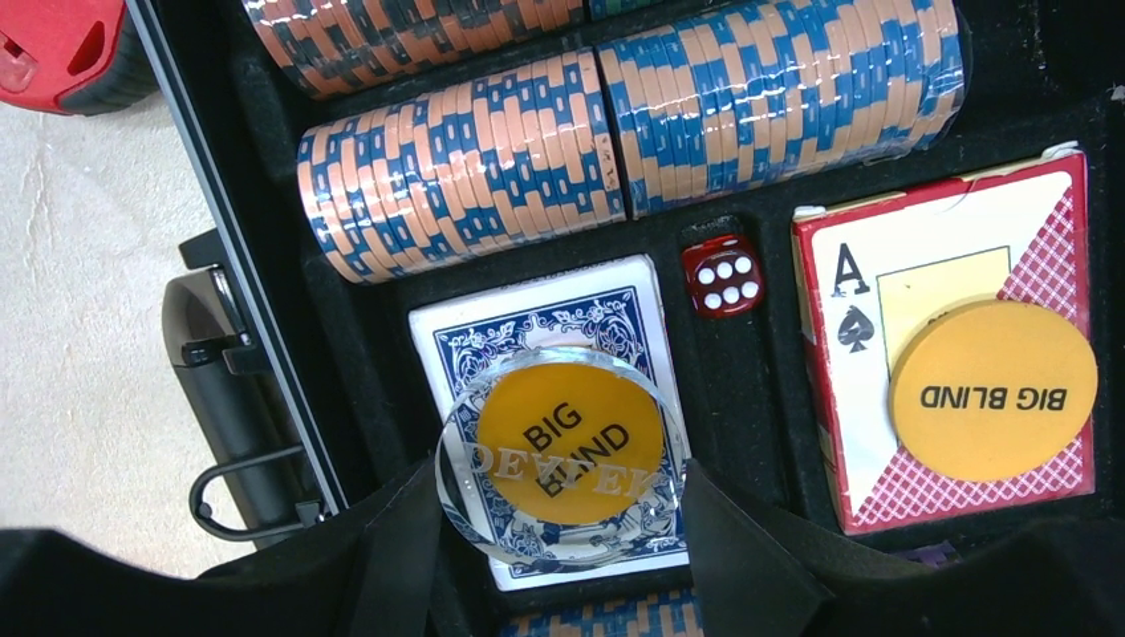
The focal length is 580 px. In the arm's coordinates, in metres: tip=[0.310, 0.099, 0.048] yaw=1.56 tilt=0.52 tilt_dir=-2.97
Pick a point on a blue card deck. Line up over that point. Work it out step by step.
Blue card deck: pixel (532, 312)
Going straight down, the gripper lands at: (565, 460)
Offset right in the picture ~ -0.008 m
Offset up in the picture ~ 0.038 m
Picture right, in the arm's axes = (cos(yaw), sin(yaw)) = (cos(1.56), sin(1.56)) = (0.011, 1.000)
Picture up, in the arm's axes = (-sin(yaw), cos(yaw)) = (-1.000, 0.011)
Move = offset right * picture right + offset up * picture up = -0.008 * (0.011, 1.000) + 0.038 * (-1.000, 0.011) = (-0.038, -0.008) m
Target = tip + move = (0.310, 0.099) + (-0.038, -0.008) = (0.272, 0.091) m
Distance to move = sqrt((-0.038)**2 + (-0.008)**2) = 0.039 m
Lined up before moving (within 0.02 m)? 0.039 >= 0.02, so no
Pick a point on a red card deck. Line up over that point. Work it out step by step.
Red card deck: pixel (861, 398)
Going straight down, the gripper lands at: (565, 460)
Offset right in the picture ~ 0.077 m
Offset up in the picture ~ 0.017 m
Picture right, in the arm's axes = (cos(yaw), sin(yaw)) = (cos(1.56), sin(1.56)) = (0.011, 1.000)
Picture up, in the arm's axes = (-sin(yaw), cos(yaw)) = (-1.000, 0.011)
Move = offset right * picture right + offset up * picture up = 0.077 * (0.011, 1.000) + 0.017 * (-1.000, 0.011) = (-0.016, 0.077) m
Target = tip + move = (0.310, 0.099) + (-0.016, 0.077) = (0.294, 0.176) m
Distance to move = sqrt((-0.016)**2 + 0.077**2) = 0.079 m
Lined up before moving (within 0.02 m)? 0.079 >= 0.02, so no
